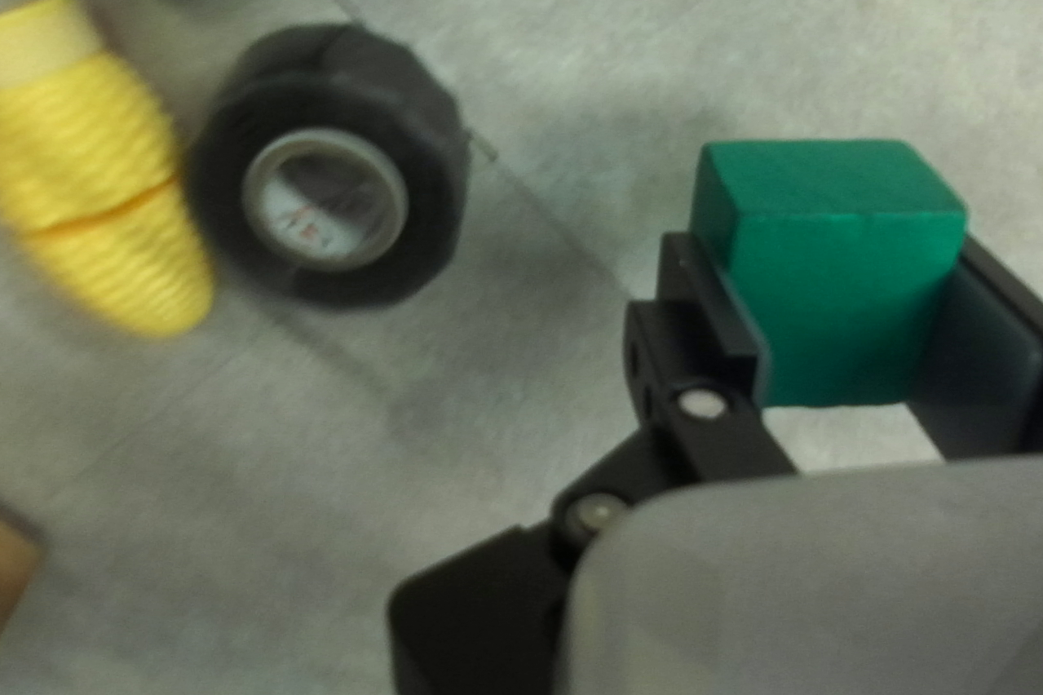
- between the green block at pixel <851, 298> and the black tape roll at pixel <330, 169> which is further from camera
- the black tape roll
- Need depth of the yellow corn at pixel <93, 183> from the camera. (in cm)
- 16.8 cm
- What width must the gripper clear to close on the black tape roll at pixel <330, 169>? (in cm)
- 5.1 cm
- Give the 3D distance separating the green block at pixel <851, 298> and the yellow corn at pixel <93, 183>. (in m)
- 0.139 m
